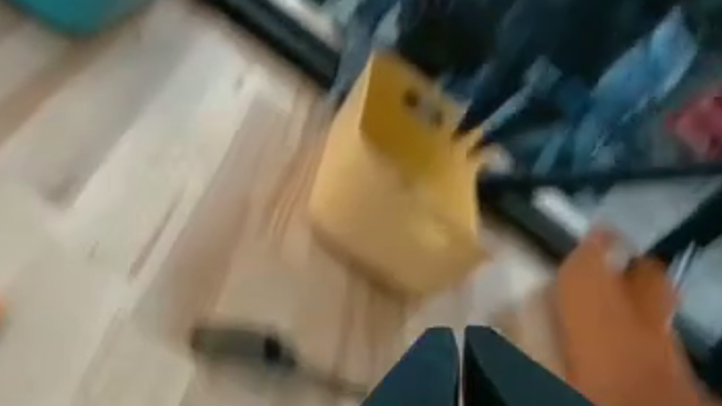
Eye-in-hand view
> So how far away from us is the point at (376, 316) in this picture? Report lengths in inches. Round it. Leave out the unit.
18
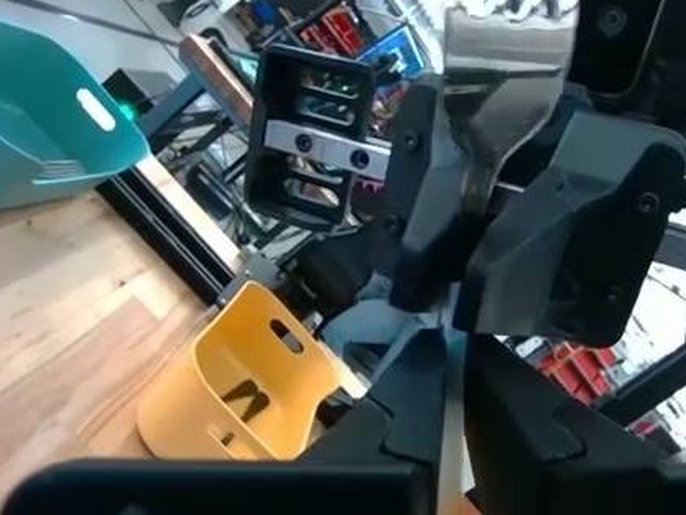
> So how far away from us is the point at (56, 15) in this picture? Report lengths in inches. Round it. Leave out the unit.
130
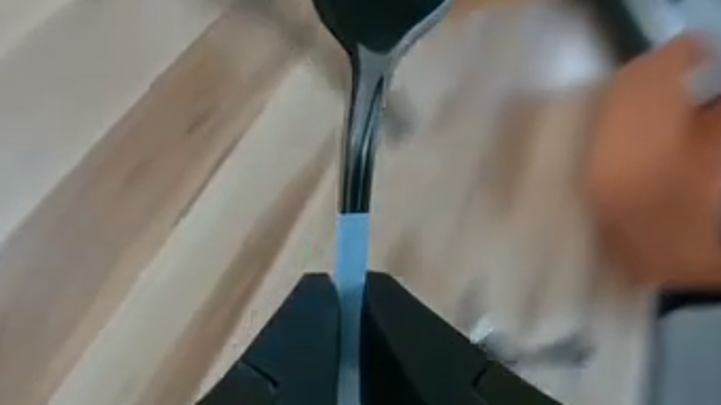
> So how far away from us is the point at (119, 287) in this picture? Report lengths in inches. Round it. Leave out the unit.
9
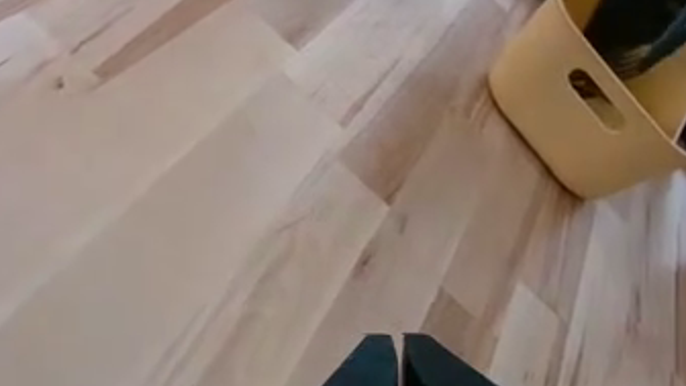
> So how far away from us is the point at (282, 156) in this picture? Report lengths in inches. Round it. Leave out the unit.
13
